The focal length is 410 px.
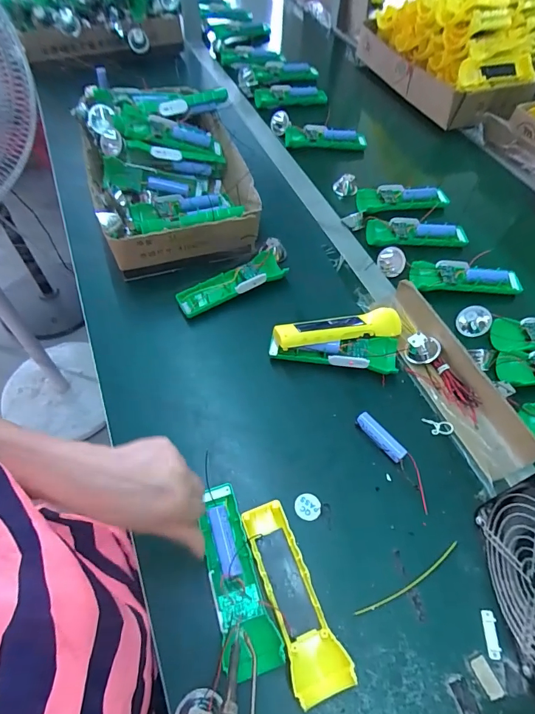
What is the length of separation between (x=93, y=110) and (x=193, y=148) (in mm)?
195

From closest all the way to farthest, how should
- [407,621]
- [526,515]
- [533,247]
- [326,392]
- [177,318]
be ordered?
1. [526,515]
2. [407,621]
3. [326,392]
4. [177,318]
5. [533,247]

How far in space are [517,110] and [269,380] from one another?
808 mm

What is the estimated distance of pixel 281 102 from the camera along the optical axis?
0.98 m

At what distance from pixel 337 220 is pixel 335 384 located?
359 mm

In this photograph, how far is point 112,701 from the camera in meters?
0.28

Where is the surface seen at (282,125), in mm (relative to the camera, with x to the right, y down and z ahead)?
(33, -515, 917)

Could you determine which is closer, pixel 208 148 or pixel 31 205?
pixel 208 148

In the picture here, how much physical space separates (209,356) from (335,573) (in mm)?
299

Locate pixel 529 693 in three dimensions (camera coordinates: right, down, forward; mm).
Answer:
(227, 292, 358)

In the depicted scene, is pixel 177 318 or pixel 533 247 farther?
pixel 533 247

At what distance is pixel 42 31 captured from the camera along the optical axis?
3.595 ft

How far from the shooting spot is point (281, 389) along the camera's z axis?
526 mm

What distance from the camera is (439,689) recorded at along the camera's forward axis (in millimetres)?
359

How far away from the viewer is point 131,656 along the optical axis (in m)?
0.31

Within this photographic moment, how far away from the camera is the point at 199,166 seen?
29.21 inches

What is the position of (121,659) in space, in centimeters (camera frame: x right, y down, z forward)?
(-10.5, 21.8, 29.7)

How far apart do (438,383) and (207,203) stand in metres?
0.47

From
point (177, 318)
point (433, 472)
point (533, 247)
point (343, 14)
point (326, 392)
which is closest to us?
point (433, 472)

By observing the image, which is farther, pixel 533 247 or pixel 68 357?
pixel 68 357

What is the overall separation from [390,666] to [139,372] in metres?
0.43

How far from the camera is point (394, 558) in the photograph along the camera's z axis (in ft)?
1.37

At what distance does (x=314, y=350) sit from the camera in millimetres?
531
